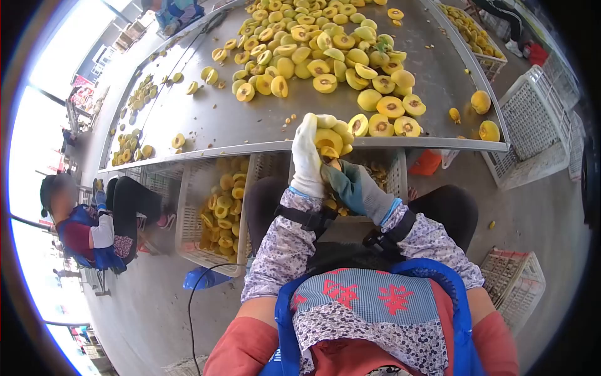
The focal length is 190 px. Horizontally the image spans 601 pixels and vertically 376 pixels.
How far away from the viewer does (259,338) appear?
0.168m

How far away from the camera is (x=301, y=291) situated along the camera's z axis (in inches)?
9.46

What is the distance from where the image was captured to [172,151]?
1.895 feet

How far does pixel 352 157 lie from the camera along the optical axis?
730 mm

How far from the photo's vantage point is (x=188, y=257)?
60.4 cm

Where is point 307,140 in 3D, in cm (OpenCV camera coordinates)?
(0.6, -6.0, 28.8)

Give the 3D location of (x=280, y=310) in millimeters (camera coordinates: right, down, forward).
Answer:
(-27, 153, 188)

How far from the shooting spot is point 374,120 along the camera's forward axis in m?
0.382

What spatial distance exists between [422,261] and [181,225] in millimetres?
812

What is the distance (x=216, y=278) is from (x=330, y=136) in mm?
763

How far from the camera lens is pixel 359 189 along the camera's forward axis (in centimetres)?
30.2

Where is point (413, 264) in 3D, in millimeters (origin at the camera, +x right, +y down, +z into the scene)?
(187, 143, 266)

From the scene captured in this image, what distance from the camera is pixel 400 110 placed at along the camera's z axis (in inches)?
14.87

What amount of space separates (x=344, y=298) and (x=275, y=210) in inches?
7.52

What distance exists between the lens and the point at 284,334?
154 mm

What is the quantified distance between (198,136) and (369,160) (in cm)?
64.7
